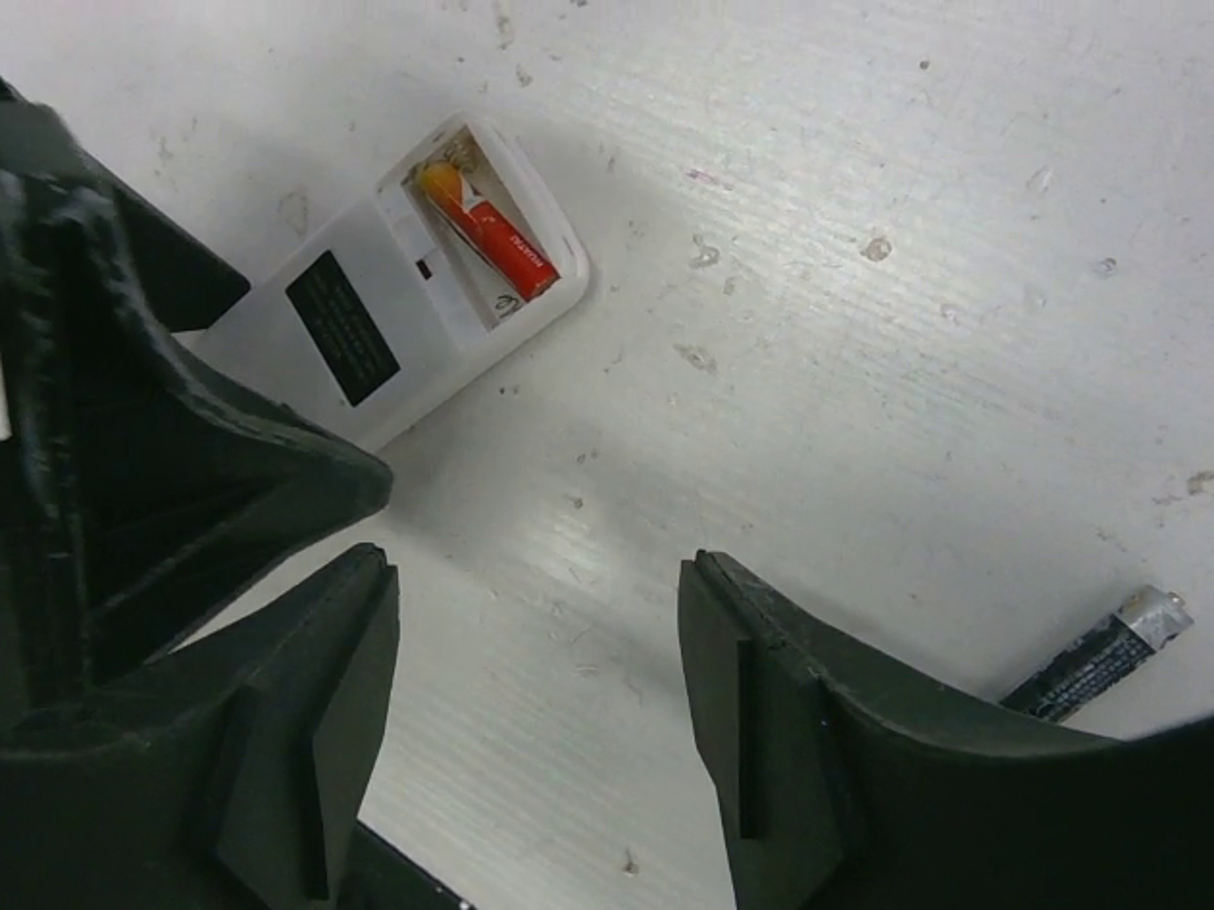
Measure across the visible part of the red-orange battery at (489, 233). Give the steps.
Physical span ≈ 4.1 cm
Edges: (425, 167), (545, 290)
Apparent span = √((545 − 425)² + (290 − 167)²) = 172 px
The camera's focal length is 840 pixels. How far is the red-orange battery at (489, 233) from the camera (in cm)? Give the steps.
Depth = focal length × physical span ÷ apparent span = 840 × 4.1 ÷ 172 = 20.0 cm
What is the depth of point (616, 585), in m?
0.205
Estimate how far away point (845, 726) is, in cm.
7.3
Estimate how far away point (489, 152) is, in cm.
19.7
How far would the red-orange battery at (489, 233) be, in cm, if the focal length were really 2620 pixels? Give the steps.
Depth = focal length × physical span ÷ apparent span = 2620 × 4.1 ÷ 172 = 62.5 cm
